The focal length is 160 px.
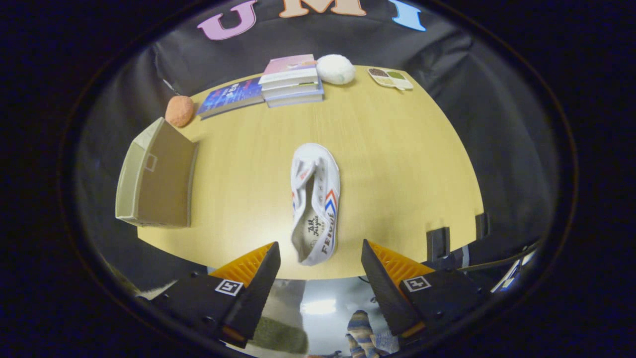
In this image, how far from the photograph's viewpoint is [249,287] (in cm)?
6.9

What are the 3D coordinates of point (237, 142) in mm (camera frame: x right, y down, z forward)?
(-219, -127, 372)

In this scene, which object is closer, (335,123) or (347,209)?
(347,209)

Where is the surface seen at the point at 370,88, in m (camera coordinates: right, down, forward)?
(0.163, -0.372, 0.436)

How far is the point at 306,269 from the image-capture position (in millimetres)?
269

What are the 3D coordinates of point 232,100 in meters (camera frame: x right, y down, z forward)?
(-0.285, -0.311, 0.397)

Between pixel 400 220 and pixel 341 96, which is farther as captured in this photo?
pixel 341 96

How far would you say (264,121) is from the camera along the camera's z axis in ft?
1.291

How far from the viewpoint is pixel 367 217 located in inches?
11.76

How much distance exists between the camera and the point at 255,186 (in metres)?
0.328

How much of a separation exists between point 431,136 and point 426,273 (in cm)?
42.9

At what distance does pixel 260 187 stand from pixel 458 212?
468 millimetres

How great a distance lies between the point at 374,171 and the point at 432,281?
0.291 metres

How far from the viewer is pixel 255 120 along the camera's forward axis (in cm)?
39.8

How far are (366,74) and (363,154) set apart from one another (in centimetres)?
44.1

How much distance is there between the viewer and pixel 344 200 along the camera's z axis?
31.1 cm

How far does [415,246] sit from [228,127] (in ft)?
1.938

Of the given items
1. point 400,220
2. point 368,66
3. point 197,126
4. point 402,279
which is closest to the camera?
point 402,279

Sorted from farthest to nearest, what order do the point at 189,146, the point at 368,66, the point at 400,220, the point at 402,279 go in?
1. the point at 368,66
2. the point at 189,146
3. the point at 400,220
4. the point at 402,279

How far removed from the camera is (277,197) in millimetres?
319

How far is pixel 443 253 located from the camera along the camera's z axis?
24.0 cm

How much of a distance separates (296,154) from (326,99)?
0.255 meters

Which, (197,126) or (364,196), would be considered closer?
(364,196)
